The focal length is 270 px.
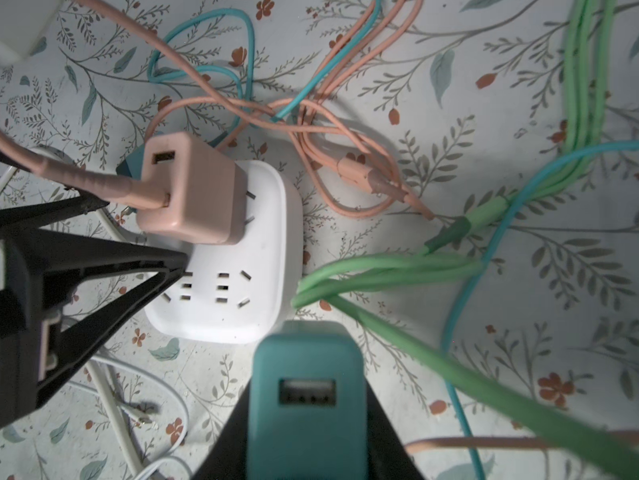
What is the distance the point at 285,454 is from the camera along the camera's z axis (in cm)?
6.2

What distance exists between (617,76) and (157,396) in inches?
12.49

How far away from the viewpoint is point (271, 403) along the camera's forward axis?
64 millimetres

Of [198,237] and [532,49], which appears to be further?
[532,49]

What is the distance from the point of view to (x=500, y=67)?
0.149 m

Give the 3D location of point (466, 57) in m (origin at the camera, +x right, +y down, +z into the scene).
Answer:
(0.084, -0.098, 0.154)

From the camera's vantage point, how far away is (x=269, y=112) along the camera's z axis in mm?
159

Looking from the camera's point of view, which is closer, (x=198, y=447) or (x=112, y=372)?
(x=198, y=447)

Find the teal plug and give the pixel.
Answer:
(301, 365)

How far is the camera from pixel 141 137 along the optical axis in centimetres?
22.3

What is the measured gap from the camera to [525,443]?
0.128 m

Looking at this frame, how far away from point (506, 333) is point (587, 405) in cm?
3.9

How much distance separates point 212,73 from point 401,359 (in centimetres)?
23.3

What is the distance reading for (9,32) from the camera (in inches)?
3.04

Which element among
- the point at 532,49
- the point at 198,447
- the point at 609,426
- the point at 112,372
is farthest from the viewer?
the point at 112,372

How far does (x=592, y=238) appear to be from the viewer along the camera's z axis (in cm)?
12.9

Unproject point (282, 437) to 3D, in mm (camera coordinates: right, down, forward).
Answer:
(-9, 42, 63)

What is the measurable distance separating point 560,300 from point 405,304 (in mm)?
69
